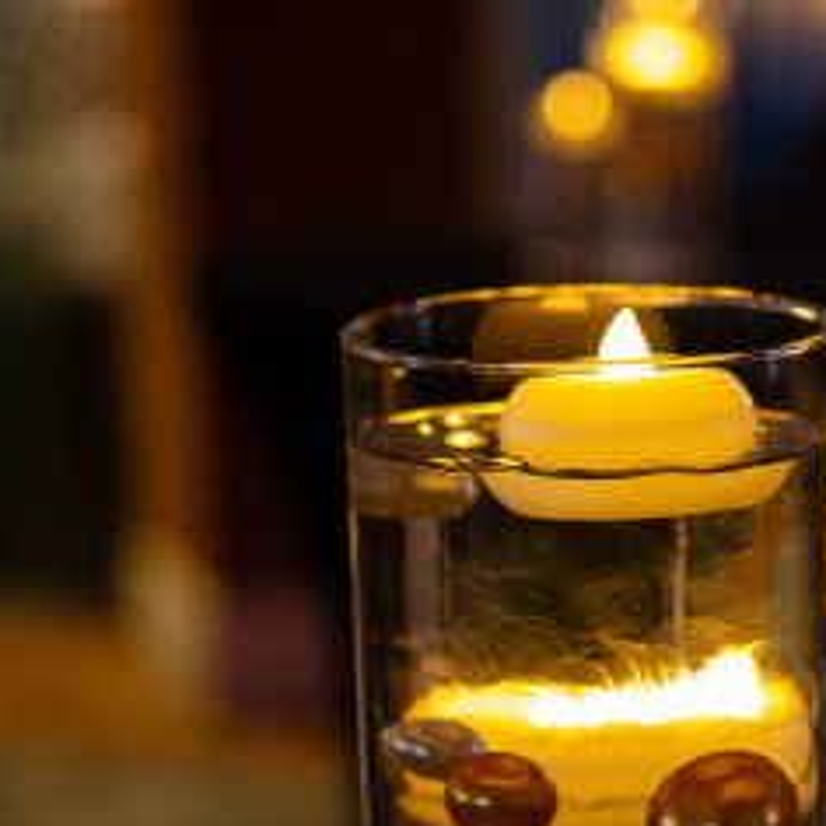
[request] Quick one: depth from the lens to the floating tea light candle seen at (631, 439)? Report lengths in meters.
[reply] I'd estimate 0.622 m.
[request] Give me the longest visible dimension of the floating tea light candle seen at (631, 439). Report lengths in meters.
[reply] I'd guess 0.049 m.
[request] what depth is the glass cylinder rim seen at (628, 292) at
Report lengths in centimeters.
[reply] I'd say 68.0 cm.
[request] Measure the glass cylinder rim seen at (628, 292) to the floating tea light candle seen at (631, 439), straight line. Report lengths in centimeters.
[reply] The distance is about 6.7 cm.
